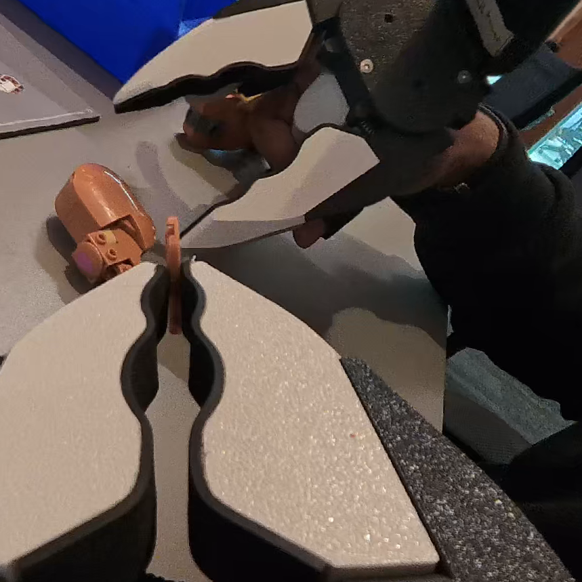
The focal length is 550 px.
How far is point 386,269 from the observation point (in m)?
0.437

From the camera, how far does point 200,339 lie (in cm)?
9.7

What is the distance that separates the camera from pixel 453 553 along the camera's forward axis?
0.225 feet

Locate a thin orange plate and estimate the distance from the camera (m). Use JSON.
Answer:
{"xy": [175, 248], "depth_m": 0.134}

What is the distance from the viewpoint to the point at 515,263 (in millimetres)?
386

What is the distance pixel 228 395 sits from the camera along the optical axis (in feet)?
0.281

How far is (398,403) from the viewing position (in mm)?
91

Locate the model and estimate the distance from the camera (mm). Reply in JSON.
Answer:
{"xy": [104, 221], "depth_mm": 220}
